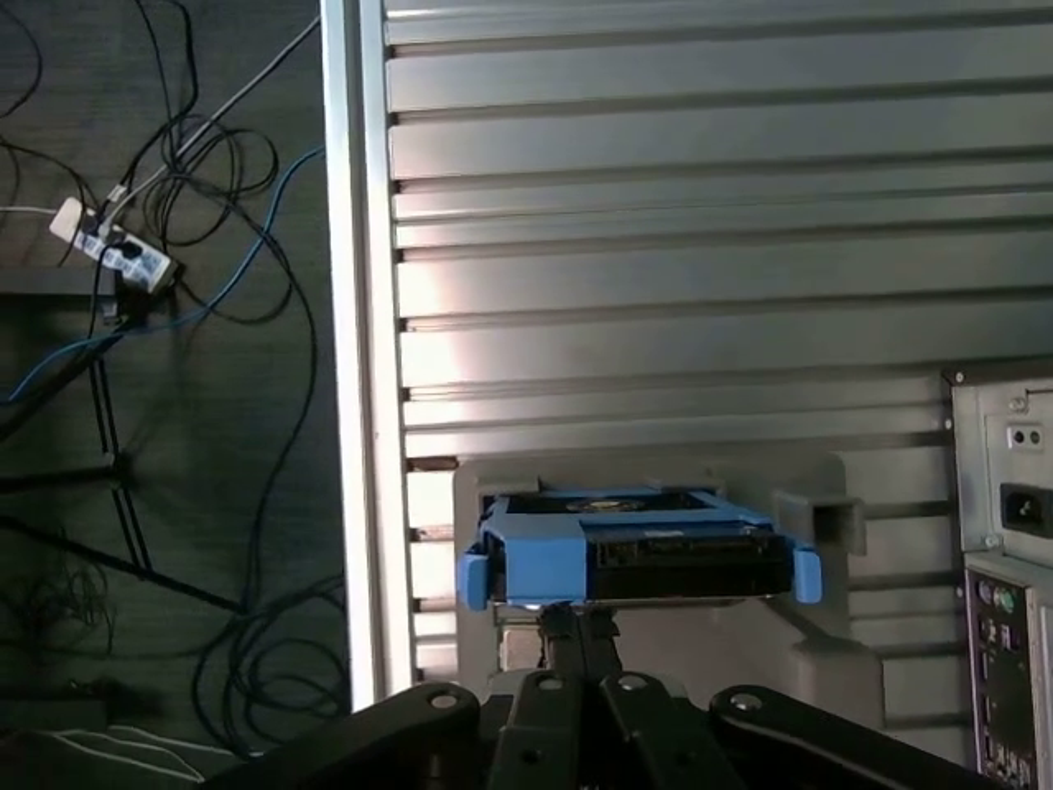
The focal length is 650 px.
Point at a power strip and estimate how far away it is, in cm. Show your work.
Pixel: (143, 267)
Opposite edges: (58, 214), (169, 282)
Apparent size = sqrt((169 - 58)**2 + (282 - 214)**2) = 130 px
True size ~ 23.7 cm
Depth = focal length * true size / apparent size = 650 * 23.7 / 130 = 118.5 cm
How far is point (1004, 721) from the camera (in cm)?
32.6
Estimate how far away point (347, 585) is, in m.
0.369
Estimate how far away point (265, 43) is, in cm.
122.2
